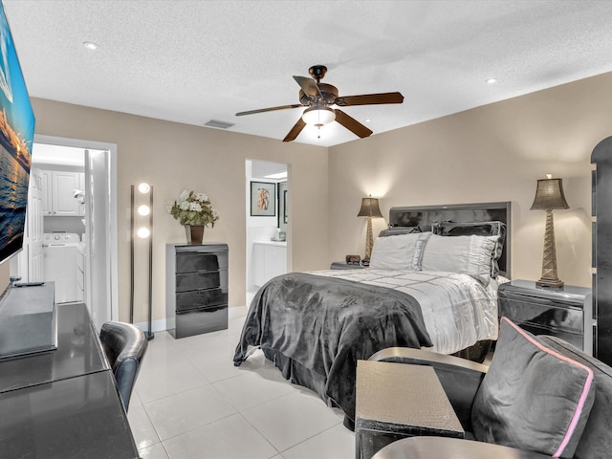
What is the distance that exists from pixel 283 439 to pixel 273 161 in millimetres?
3777

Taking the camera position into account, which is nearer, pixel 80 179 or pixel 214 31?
pixel 214 31

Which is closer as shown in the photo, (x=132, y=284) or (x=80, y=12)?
(x=80, y=12)

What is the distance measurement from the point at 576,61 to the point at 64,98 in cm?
453

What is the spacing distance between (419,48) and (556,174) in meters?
1.82

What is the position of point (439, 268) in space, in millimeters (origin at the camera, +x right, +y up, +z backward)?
(1270, -369, -3375)

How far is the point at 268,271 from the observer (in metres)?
6.28

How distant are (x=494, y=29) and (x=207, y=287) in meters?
3.60

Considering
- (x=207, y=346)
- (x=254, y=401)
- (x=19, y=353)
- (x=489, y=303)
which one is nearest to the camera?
(x=19, y=353)

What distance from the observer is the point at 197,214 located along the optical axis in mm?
4160

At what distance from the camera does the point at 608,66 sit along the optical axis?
2824 millimetres

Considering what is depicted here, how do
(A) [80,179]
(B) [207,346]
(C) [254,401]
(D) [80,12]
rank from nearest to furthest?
(D) [80,12]
(C) [254,401]
(B) [207,346]
(A) [80,179]

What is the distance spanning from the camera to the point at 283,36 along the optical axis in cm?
237

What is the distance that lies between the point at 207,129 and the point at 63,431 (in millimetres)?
4303

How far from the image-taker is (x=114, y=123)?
388 centimetres

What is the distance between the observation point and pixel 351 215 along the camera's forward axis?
5383mm

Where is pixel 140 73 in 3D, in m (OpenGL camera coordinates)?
(-1.37, 1.29, -2.92)

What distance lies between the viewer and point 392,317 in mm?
2219

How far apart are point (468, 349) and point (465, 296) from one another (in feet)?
1.54

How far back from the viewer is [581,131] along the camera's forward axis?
306 centimetres

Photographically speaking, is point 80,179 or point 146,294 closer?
point 146,294

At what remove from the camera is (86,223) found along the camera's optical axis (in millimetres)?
3877

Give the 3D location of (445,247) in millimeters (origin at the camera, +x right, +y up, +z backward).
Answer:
(1346, -171, -3430)
